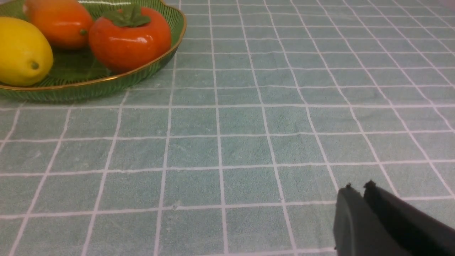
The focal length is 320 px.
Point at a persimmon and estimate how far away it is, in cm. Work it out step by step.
Location: (130, 36)
Opposite edges: (92, 52), (166, 21)
Apparent size = sqrt((166 - 92)**2 + (52 - 21)**2) = 80 px
Actual size ~ 8.6 cm
Distance from the camera = focal length * actual size / apparent size = 320 * 8.6 / 80 = 34.4 cm
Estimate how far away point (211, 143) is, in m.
0.29
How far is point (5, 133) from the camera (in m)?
0.29
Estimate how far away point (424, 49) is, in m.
0.45
